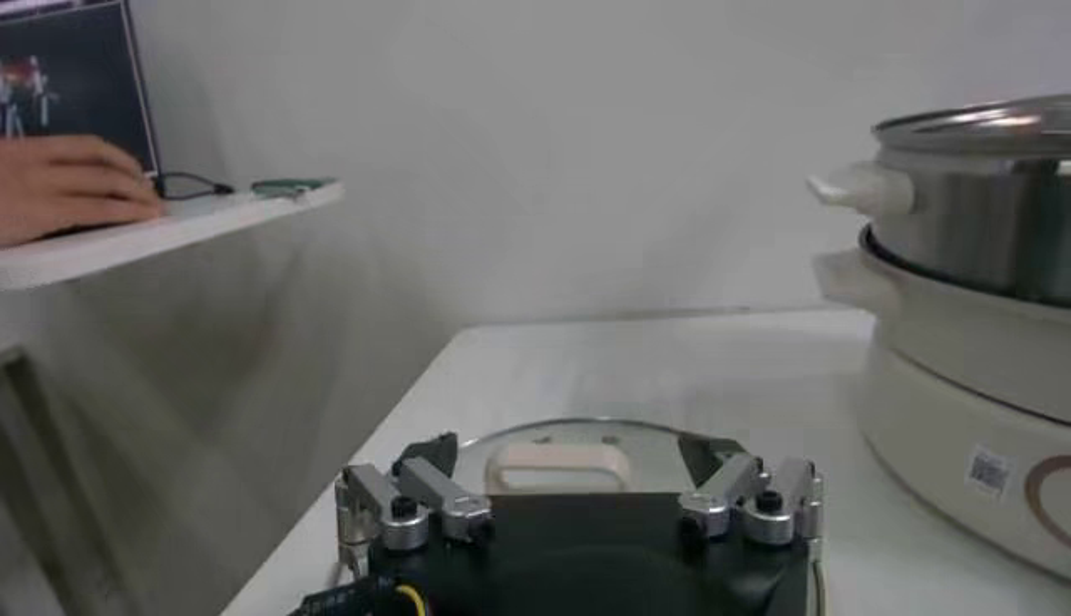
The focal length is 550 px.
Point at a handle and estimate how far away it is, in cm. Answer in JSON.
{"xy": [571, 464], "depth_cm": 30.4}
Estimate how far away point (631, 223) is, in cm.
65.7
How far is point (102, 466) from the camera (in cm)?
94.4
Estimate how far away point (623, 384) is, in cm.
52.5
